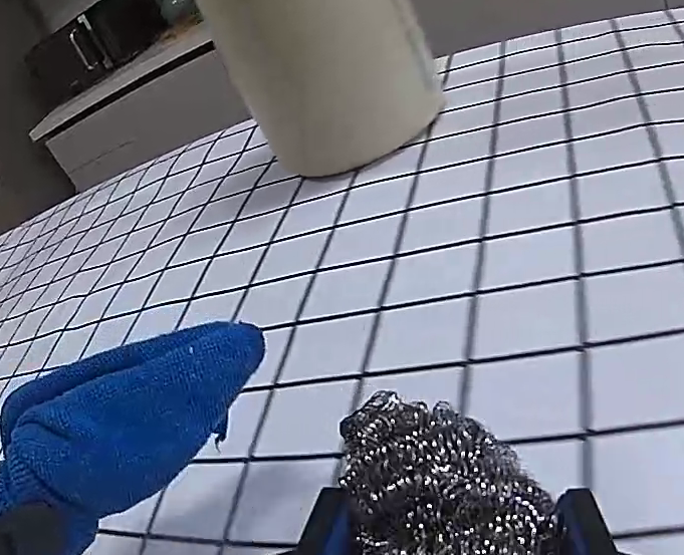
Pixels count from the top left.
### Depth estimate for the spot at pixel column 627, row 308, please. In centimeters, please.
21.2 cm

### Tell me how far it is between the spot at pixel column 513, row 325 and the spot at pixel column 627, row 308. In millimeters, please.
45 mm

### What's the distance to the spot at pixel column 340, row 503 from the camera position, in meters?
0.104 m

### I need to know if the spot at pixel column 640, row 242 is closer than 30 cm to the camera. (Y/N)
Y

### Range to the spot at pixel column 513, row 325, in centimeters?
23.2 cm

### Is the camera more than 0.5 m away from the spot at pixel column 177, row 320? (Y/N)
N

